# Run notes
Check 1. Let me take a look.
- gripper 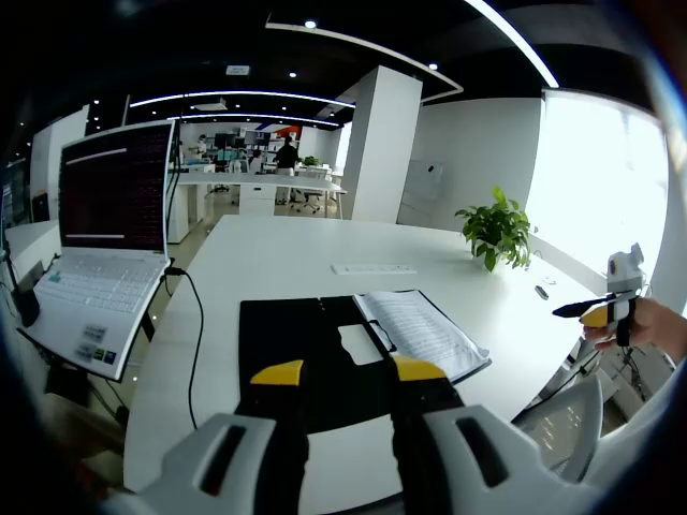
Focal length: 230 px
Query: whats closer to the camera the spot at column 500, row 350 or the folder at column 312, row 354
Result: The folder at column 312, row 354 is closer.
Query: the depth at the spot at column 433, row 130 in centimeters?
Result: Depth: 329 centimeters.
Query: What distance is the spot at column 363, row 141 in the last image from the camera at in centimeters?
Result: 269 centimeters.
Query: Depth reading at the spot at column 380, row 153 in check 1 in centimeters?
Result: Looks like 277 centimeters.
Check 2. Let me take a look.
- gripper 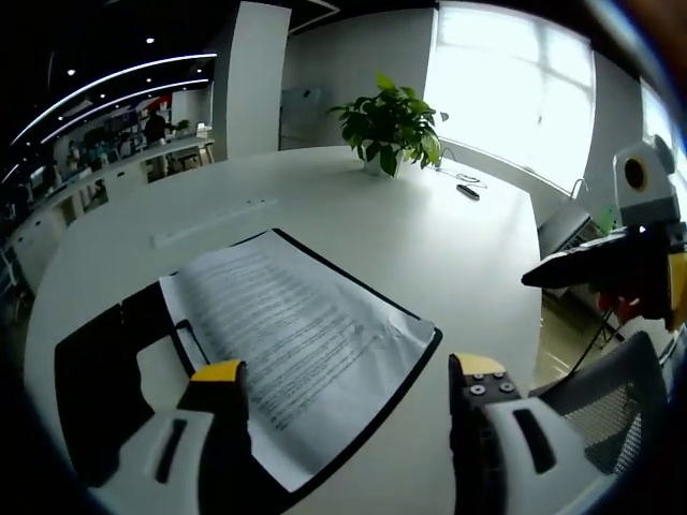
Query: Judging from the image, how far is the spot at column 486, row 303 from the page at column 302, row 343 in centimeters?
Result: I get 26 centimeters.
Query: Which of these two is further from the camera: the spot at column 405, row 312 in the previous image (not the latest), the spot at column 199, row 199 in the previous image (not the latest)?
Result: Looks like the spot at column 199, row 199 in the previous image (not the latest).
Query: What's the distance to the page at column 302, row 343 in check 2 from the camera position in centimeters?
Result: Looks like 20 centimeters.
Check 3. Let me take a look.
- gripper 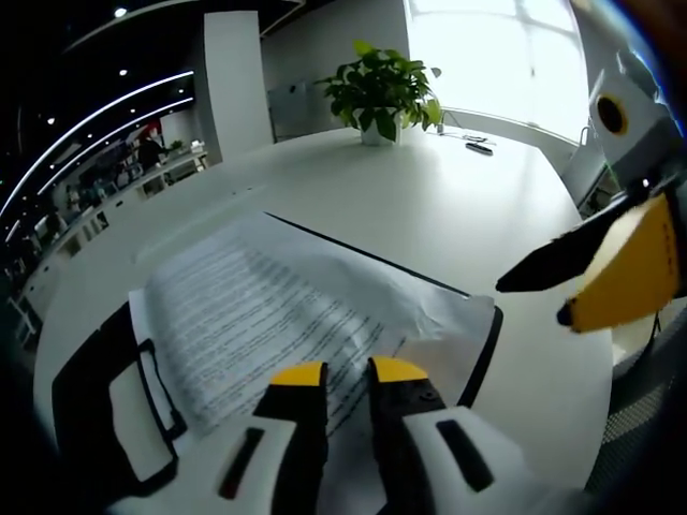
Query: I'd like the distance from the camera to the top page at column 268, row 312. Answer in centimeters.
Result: It's about 15 centimeters away.
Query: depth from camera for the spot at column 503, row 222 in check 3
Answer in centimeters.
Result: Roughly 24 centimeters.
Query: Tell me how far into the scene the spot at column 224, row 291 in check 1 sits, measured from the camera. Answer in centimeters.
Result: The spot at column 224, row 291 in check 1 sits about 44 centimeters away.
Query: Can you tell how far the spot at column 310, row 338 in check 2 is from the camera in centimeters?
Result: I'd estimate 21 centimeters.
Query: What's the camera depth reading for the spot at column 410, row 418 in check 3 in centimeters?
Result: It's roughly 6 centimeters from the lens.
